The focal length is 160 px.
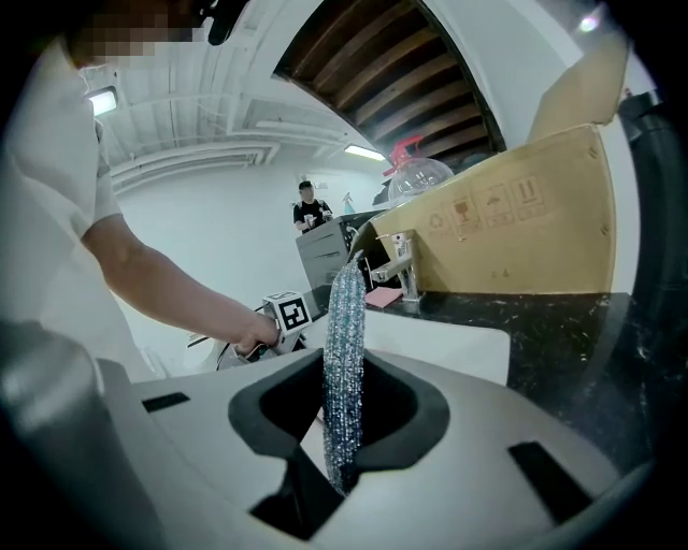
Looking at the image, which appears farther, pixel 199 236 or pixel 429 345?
pixel 199 236

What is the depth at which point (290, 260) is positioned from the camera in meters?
2.344

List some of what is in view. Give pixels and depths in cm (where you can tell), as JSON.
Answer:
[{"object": "scrubber", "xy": [346, 332], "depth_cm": 9.3}, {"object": "person", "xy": [311, 210]}, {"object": "cardboard box", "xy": [516, 225]}]

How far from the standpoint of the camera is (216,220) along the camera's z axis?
176.2cm

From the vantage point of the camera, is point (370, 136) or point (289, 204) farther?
point (289, 204)

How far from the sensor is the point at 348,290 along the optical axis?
10.3cm

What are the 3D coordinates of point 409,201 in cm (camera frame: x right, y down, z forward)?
(14.7, -15.6, 34.2)

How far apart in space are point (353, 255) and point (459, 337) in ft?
1.410

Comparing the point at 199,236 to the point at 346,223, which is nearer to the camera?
the point at 346,223

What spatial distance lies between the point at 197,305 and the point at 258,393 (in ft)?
0.819

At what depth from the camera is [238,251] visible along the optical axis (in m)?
1.927

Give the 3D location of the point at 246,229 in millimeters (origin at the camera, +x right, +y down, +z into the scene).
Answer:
(-1339, -552, 1995)

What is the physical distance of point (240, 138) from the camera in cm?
150.9

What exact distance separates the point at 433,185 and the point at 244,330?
1.920 ft

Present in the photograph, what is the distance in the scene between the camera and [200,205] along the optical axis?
63.94 inches

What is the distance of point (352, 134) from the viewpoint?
233.4 cm

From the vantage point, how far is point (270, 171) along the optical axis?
2.167 m

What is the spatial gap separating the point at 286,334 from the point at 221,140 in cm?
249.8
